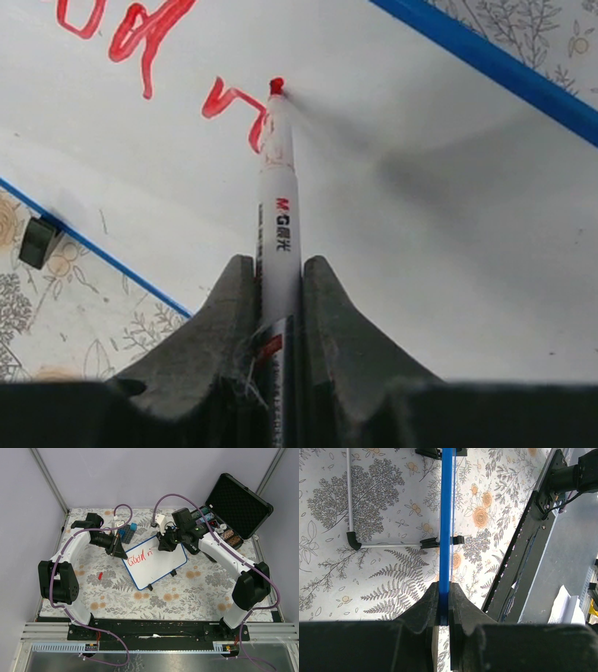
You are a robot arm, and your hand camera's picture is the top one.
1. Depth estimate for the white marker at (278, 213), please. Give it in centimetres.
13.1
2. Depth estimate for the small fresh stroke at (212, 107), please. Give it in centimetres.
20.2
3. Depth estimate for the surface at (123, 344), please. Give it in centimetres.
34.5
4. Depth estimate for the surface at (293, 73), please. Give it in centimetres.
17.5
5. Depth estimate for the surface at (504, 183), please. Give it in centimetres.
16.5
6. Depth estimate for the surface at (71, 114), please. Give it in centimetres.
24.5
